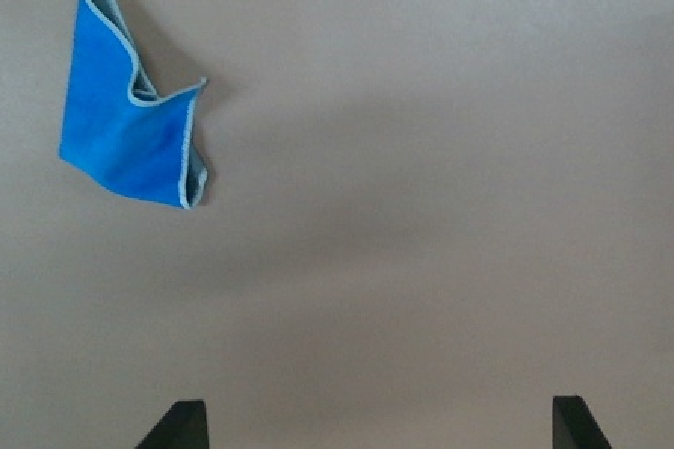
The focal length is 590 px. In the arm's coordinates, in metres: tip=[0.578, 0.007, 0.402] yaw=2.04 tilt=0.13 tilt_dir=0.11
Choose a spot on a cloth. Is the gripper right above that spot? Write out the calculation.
Cloth: at (130, 105)
Spot straight below the gripper: (425, 156)
Gap right in the picture ≈ -0.258 m
Gap up in the picture ≈ 0.055 m
Picture right, in the arm's axes = (cos(yaw), sin(yaw)) = (cos(2.04), sin(2.04)) = (-0.452, 0.892)
Picture up, in the arm's axes = (-sin(yaw), cos(yaw)) = (-0.892, -0.452)
Move = gap right · picture right + gap up · picture up = -0.258 · (-0.452, 0.892) + 0.055 · (-0.892, -0.452) = (0.068, -0.255) m
Goal = tip + move = (0.578, 0.007) + (0.068, -0.255) = (0.646, -0.248) m
Length of the move = √(0.068² + (-0.255)²) = 0.264 m
Lined up (within 0.02 m)? 0.264 ≥ 0.02, so no
